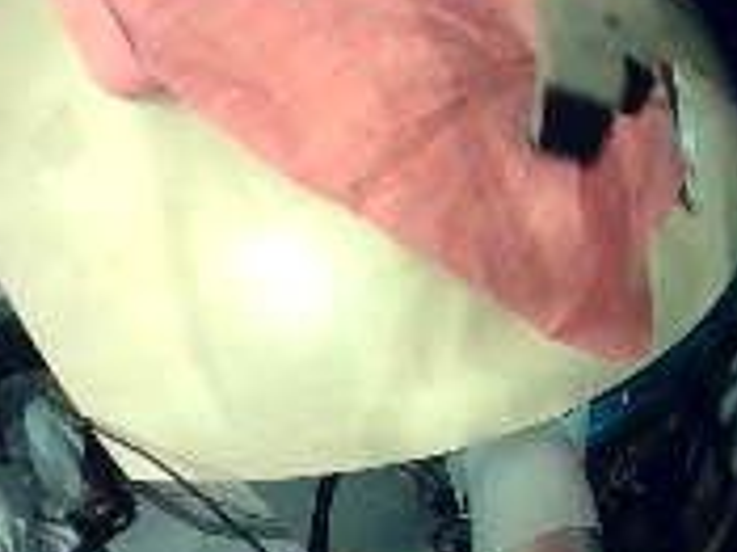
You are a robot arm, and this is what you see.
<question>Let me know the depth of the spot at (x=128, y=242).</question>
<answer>0.177 m</answer>
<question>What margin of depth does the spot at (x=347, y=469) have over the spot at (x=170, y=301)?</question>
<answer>0.040 m</answer>
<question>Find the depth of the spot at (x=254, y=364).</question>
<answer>0.204 m</answer>
